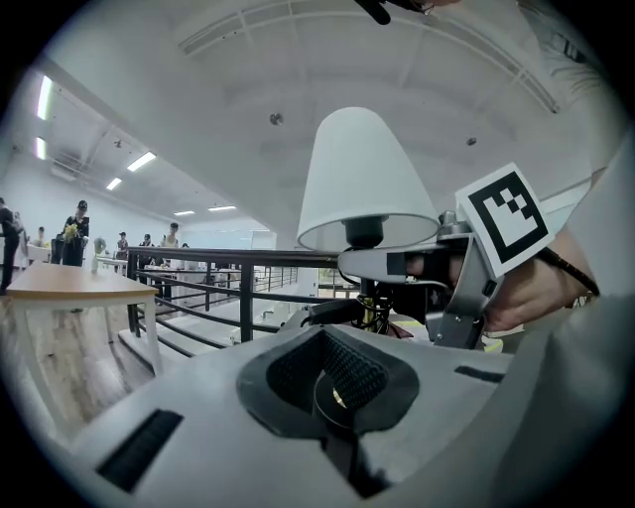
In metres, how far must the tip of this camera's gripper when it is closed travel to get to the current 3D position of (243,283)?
0.837

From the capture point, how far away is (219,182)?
2381mm

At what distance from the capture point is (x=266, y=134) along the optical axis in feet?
8.652

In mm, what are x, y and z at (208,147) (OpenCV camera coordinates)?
(-1847, -1786, 1866)

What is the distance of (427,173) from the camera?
3406 millimetres

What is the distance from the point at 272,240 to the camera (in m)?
5.978

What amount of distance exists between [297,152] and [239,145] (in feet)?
4.458

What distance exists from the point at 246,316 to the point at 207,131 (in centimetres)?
288.9

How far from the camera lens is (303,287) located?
8.100m

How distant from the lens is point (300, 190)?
15.952ft

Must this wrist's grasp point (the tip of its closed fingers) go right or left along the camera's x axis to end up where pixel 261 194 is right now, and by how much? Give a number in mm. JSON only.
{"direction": "left", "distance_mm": 1618}

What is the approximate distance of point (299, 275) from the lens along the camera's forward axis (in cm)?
817.7

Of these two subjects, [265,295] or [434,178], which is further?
[434,178]

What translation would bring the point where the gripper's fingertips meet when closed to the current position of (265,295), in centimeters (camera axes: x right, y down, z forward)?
(-30.3, 17.8, 67.6)

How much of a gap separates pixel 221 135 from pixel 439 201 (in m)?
6.797

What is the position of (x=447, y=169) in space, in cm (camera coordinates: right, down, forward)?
(353.3, -231.1, 302.0)

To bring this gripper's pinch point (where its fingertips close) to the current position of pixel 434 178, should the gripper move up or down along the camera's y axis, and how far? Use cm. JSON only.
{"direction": "up", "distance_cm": 229.2}

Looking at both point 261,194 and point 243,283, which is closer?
point 243,283

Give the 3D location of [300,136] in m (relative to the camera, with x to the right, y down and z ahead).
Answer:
(-0.408, -2.557, 2.771)

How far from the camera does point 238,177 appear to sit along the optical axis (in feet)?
9.328

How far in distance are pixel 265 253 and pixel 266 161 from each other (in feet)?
12.488

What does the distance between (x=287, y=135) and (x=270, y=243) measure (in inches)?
161.86

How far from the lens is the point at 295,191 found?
495.9cm

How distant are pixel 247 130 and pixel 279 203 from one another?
2730 mm
